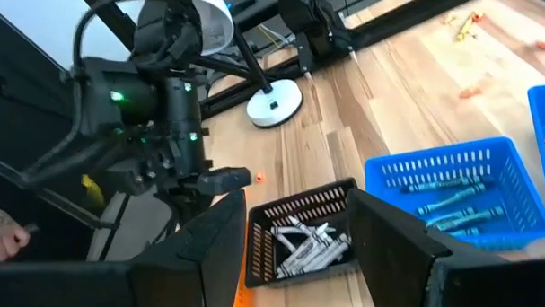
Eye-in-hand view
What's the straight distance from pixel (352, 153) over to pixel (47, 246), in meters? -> 2.17 m
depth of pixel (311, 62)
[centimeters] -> 66 cm
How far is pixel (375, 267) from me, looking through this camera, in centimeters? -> 8 cm
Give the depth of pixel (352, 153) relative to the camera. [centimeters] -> 47 cm
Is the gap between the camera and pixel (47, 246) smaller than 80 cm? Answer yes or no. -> no
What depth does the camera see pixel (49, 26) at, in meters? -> 2.25 m
